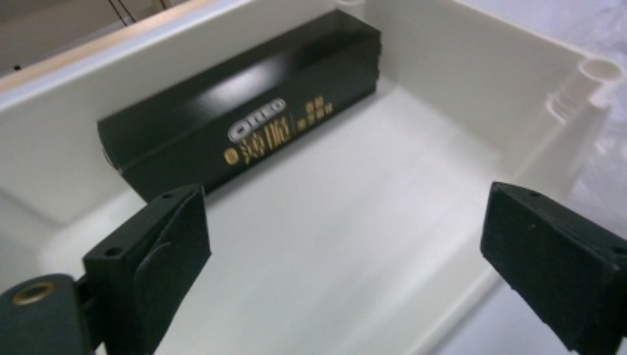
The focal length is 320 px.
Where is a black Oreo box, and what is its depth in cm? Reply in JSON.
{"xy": [190, 136], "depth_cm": 17.8}
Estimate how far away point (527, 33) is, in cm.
16.8
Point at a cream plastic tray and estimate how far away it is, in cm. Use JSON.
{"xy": [346, 271], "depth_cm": 18.4}
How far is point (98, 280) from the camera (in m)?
0.061
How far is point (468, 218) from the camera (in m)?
0.196
